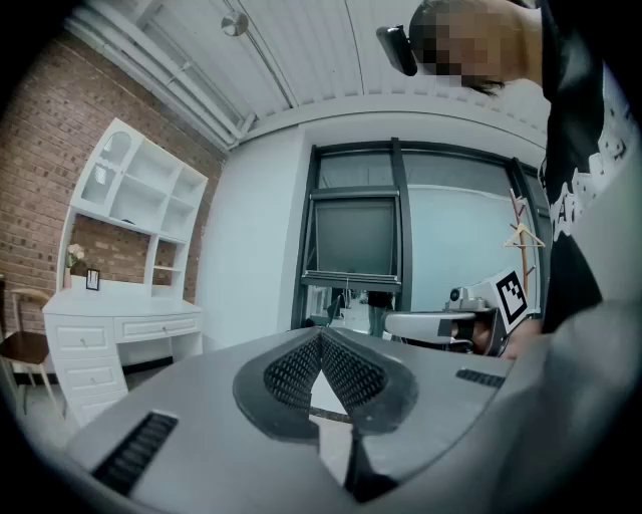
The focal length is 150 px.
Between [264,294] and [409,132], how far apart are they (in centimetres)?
215.9

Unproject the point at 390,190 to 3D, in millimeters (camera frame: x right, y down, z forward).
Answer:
(651, -587, 1244)

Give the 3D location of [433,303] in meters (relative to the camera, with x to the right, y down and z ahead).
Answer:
(0.970, 0.417, 1.069)

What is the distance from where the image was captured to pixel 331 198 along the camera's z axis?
1.429 meters

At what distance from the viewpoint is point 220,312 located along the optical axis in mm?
1245

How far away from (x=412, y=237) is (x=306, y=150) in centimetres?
138.7

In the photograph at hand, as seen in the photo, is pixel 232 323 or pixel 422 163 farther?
pixel 422 163

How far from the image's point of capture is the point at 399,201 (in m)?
1.218

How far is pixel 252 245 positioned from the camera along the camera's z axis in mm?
1242

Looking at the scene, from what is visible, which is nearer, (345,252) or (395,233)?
(395,233)

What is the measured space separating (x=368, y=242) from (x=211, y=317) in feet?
5.668

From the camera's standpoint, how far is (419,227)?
1194 mm

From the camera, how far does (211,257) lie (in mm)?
1410

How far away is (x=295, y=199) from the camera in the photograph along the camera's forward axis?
1270mm

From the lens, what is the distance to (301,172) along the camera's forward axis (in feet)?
4.456

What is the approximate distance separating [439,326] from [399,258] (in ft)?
3.801

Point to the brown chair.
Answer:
(20, 350)
